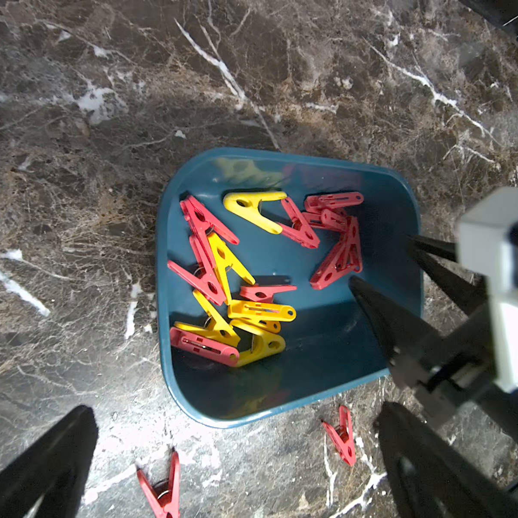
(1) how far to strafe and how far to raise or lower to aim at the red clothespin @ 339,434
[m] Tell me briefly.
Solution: Slide 0.112 meters to the right and 0.209 meters down.
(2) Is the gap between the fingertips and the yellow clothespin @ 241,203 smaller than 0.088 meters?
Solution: Nope.
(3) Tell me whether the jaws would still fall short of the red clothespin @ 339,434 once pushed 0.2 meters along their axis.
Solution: Nope.
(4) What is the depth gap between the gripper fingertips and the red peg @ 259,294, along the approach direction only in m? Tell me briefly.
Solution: 0.152 meters or so.
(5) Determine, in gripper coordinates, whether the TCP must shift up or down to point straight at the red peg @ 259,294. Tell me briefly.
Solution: Go down.
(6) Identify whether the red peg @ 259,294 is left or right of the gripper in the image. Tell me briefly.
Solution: That's right.
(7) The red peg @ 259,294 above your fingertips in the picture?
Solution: Yep.
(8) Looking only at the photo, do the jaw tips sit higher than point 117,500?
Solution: Yep.
